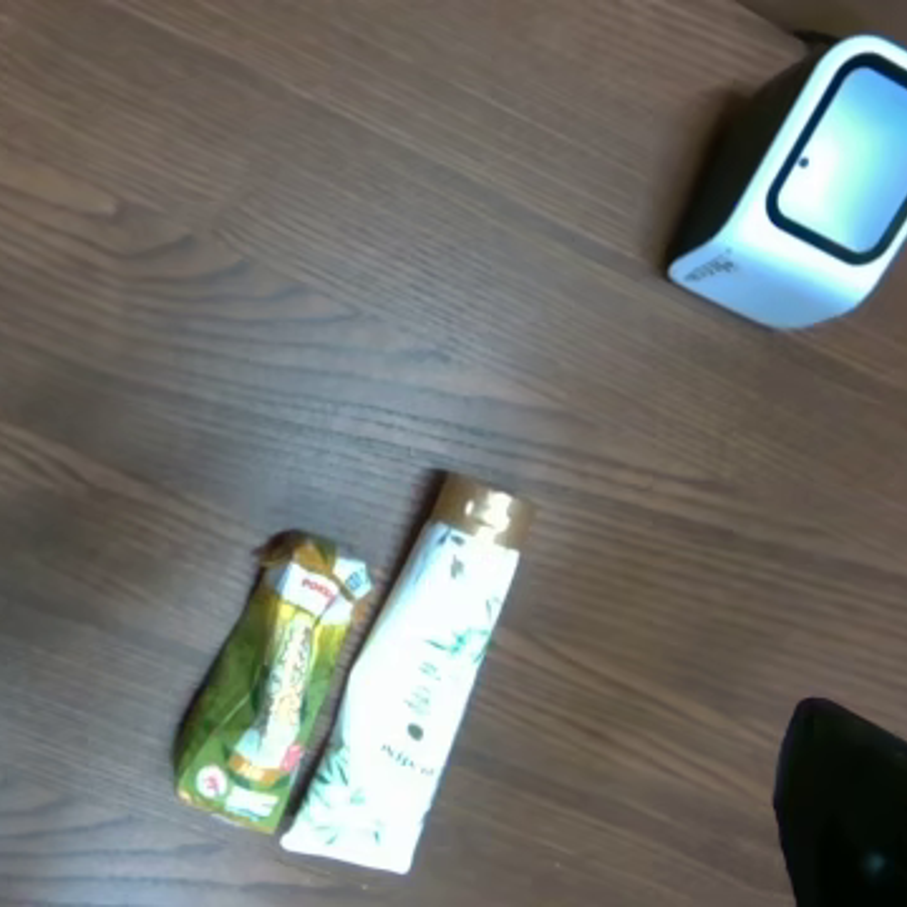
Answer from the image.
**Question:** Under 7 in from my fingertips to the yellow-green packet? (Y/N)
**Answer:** N

